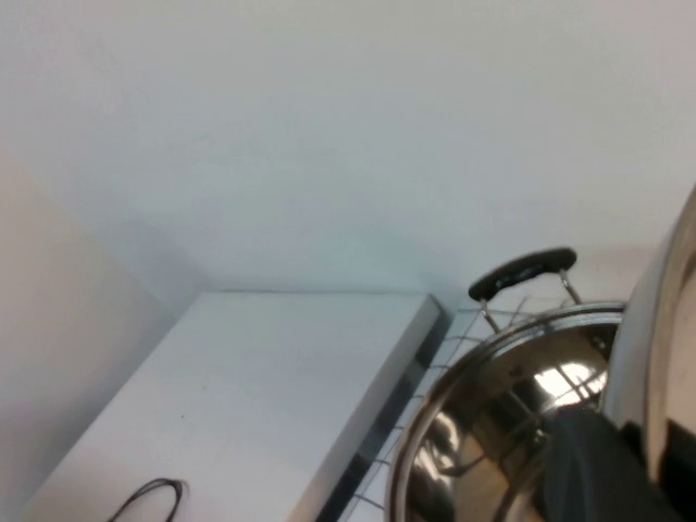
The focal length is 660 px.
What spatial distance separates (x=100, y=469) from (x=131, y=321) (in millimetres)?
492

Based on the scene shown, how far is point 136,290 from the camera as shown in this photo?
4.784 ft

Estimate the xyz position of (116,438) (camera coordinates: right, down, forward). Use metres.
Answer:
(-0.362, 0.259, 1.050)

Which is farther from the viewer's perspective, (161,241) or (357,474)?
(161,241)

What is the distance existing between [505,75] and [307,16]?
0.601 ft

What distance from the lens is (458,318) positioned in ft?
2.453

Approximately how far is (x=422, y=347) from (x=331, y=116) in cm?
32.2

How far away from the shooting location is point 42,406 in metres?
1.336

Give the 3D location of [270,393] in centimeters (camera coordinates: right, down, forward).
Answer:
(-10.1, 15.8, 88.2)

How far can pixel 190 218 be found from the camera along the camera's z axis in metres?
1.034

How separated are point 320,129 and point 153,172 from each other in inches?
15.68

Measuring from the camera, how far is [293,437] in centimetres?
78.2

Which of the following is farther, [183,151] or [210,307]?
[210,307]

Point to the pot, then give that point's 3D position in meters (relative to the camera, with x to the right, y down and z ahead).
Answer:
(511,424), at (0.127, 0.114, 0.507)

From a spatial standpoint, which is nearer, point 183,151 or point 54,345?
point 183,151

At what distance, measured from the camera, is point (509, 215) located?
2.023ft

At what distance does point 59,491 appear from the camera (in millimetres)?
1041

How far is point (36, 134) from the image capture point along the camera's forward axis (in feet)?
3.624
